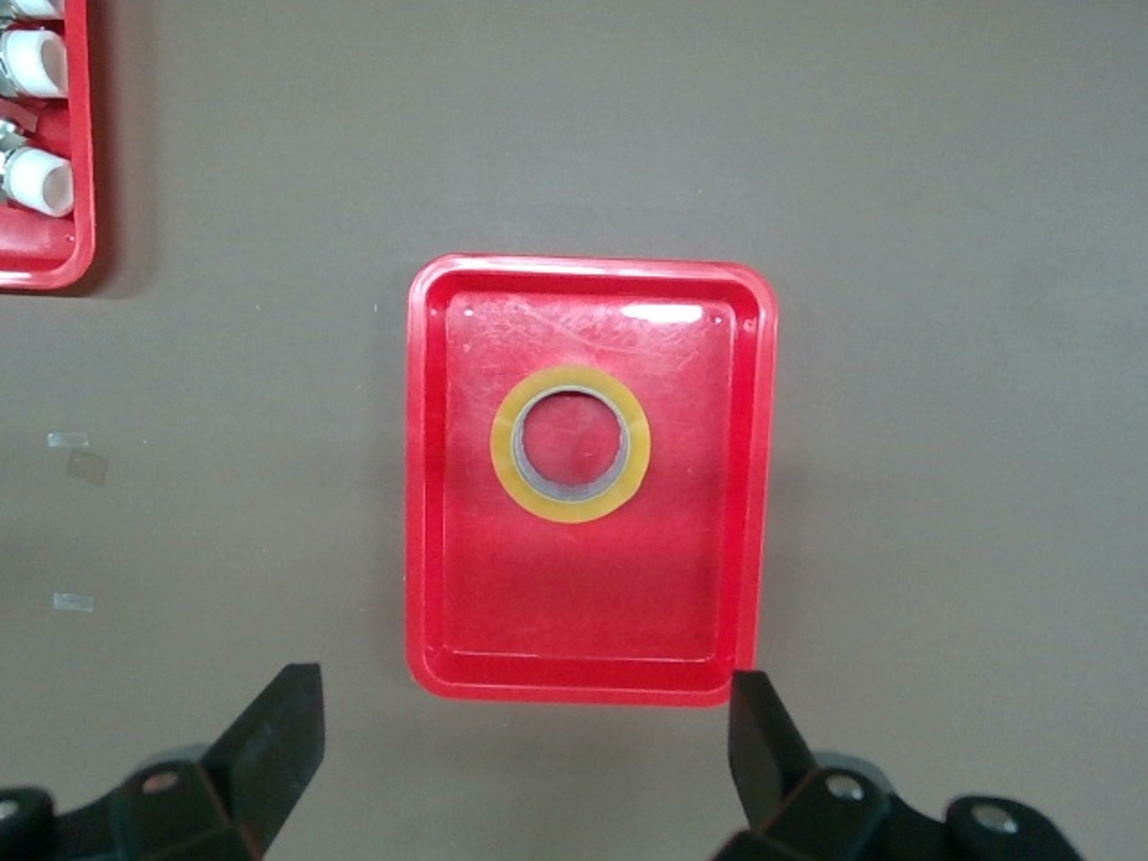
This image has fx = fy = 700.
For the sentence 'the tray at (451, 601) is ___ than the tape', which word would give a wrong statement, smaller or bigger?
smaller
If a gripper can open just wide enough to grasp the tape, can it open wide enough to grasp the tray at (451, 601)?
no
